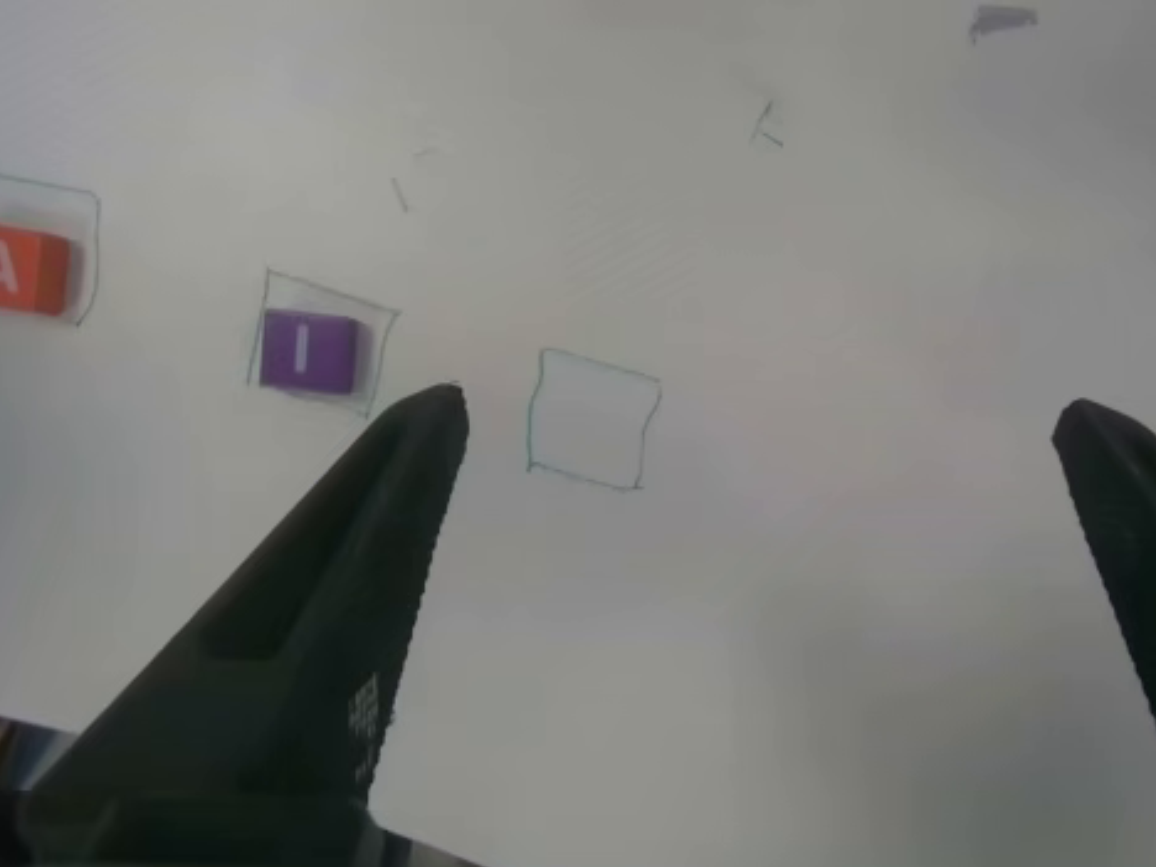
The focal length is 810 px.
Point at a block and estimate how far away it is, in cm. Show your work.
Location: (8, 260)
Edge pixels: (3, 306), (15, 228)
Span in the image = √((15 − 3)² + (306 − 228)²) = 79 px
Actual span ≈ 2.9 cm
Depth = focal length × actual span ÷ span in the image = 810 × 2.9 ÷ 79 = 29.7 cm
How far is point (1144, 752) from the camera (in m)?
0.358
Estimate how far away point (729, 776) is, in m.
0.346
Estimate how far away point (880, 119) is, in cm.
32.5
